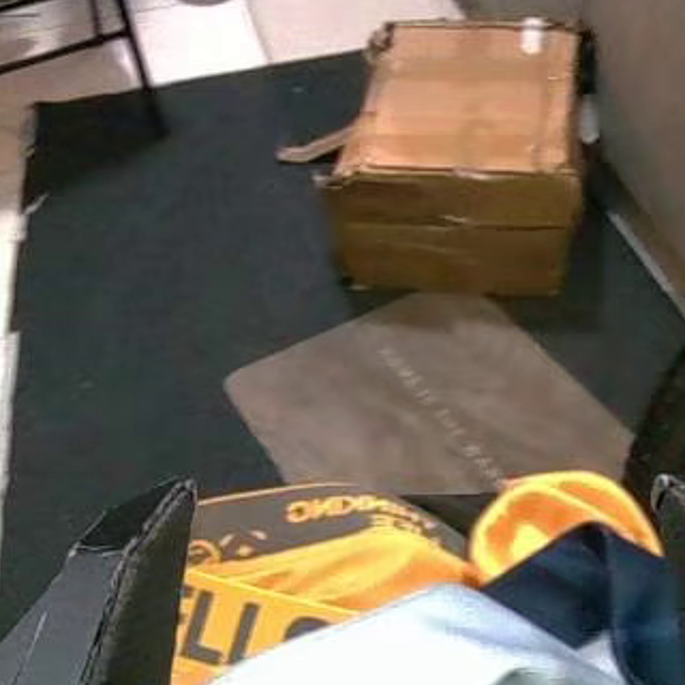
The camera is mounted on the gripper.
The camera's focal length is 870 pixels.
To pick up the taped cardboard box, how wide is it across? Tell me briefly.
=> About 26.6cm.
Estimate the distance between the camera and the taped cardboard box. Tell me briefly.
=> It's roughly 95.9cm from the lens.
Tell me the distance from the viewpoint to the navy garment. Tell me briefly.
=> Around 19.5cm.
